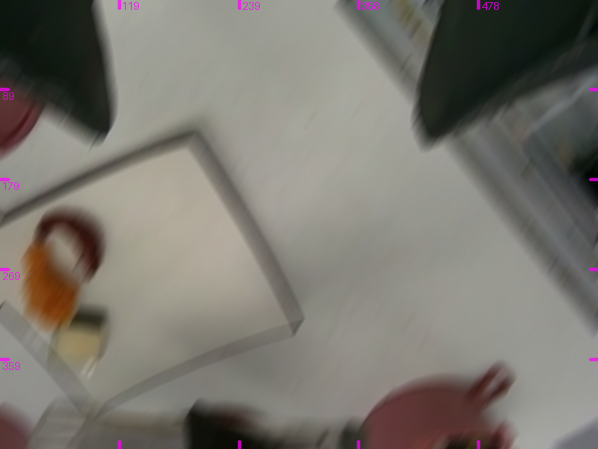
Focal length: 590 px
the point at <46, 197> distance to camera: 0.417 m
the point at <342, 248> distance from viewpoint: 0.518 m
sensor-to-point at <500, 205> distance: 0.534 m
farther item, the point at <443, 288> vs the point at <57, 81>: The point at <443, 288>
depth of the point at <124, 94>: 0.398 m
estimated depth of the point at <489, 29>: 0.108 m
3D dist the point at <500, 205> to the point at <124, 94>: 0.337 m
